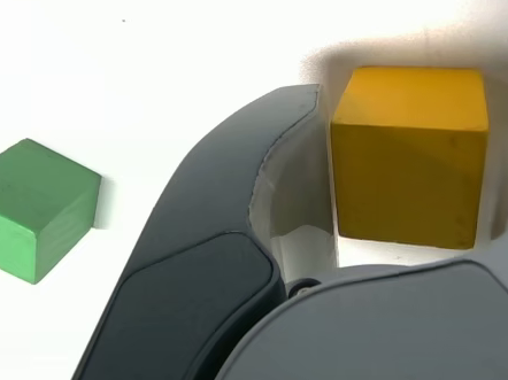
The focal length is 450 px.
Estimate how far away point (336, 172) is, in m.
0.123
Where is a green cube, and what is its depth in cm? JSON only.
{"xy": [28, 203], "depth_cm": 18.8}
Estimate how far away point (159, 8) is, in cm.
15.8
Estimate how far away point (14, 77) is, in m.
0.192
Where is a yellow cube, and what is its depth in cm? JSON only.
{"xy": [408, 126], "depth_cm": 11.3}
